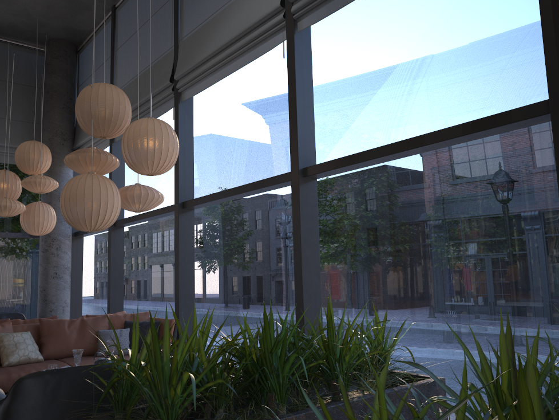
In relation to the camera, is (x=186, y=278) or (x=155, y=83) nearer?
(x=186, y=278)

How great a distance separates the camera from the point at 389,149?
11.4 feet

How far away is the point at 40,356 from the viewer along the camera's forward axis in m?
4.97

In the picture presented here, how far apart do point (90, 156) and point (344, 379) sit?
2.91m

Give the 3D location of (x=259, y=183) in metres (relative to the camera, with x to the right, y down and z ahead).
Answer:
(-0.18, -0.25, 4.63)

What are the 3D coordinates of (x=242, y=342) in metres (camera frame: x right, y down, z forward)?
(-0.18, 0.65, 2.47)

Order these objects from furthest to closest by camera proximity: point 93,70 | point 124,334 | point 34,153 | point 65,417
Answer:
point 34,153, point 124,334, point 93,70, point 65,417

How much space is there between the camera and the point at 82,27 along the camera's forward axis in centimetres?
843

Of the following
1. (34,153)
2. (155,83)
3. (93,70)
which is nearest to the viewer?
(93,70)

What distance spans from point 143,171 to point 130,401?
216cm

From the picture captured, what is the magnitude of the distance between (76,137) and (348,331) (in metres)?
7.49

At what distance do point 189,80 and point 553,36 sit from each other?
3936 mm

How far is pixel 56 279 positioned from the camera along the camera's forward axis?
824 centimetres

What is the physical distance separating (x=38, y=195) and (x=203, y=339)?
8155 mm

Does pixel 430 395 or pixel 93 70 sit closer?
pixel 430 395

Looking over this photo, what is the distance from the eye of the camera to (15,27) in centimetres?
835

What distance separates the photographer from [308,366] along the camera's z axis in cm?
244

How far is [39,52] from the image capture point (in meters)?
9.05

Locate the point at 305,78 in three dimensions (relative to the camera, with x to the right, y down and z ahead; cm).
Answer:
(22, -111, 431)

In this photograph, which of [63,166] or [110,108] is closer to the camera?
[110,108]

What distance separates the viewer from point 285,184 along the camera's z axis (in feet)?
14.6

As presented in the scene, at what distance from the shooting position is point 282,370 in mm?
2419

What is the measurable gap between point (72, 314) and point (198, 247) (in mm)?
4076
